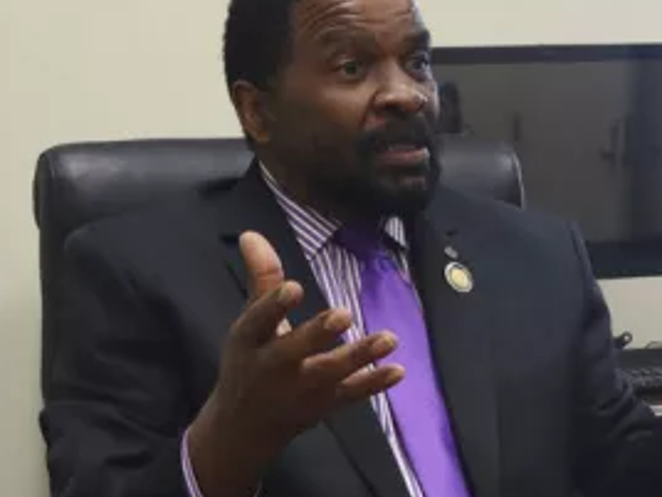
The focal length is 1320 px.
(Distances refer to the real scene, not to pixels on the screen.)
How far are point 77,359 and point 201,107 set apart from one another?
1.09 m

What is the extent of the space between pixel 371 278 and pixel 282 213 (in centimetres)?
12

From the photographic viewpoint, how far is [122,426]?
1.29 meters

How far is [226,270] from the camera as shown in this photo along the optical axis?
137 centimetres

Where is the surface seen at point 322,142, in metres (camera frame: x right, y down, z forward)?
(-0.01, -0.11, 1.41)

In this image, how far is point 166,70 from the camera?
2.38m

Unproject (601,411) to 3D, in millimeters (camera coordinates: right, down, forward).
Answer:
(301, 183, 1466)

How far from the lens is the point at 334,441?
1286 millimetres

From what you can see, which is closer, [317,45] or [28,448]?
[317,45]

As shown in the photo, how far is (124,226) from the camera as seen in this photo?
1.41 meters

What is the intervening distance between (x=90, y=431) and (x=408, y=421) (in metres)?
0.30

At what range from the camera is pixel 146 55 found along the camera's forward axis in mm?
2370

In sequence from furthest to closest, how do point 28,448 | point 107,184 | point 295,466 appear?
point 28,448, point 107,184, point 295,466

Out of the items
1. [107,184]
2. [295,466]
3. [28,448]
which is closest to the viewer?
[295,466]

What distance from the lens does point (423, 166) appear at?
1.40 metres

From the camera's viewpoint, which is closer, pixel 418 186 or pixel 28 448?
pixel 418 186

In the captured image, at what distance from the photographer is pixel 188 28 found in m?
2.38

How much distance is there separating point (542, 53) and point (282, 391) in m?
1.24

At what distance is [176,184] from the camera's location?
1656 mm

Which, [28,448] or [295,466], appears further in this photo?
[28,448]

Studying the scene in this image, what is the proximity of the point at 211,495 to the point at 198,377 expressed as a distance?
20 cm

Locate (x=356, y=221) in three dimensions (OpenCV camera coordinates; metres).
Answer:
(0.03, -0.03, 1.44)

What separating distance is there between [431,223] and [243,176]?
0.70ft
